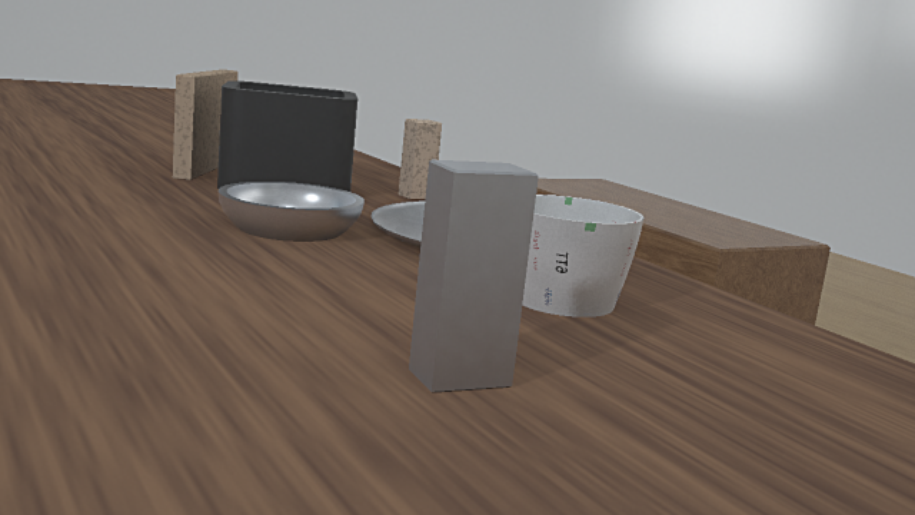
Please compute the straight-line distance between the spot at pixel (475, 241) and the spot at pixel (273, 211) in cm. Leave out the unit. 20.9
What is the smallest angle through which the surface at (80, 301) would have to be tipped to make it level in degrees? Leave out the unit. 0
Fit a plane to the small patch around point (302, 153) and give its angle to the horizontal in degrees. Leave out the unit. 90
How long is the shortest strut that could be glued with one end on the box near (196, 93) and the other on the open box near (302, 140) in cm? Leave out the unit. 1.3
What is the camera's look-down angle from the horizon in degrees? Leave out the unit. 14
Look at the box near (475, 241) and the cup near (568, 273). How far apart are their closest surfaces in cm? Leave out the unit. 7.6
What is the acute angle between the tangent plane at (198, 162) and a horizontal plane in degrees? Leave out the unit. 90
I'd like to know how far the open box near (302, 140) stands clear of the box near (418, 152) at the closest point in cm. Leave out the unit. 3.5
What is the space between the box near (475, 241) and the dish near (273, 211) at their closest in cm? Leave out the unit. 17.9
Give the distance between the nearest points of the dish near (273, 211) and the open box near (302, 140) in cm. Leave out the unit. 5.6
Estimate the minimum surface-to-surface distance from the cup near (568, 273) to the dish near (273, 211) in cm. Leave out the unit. 10.2
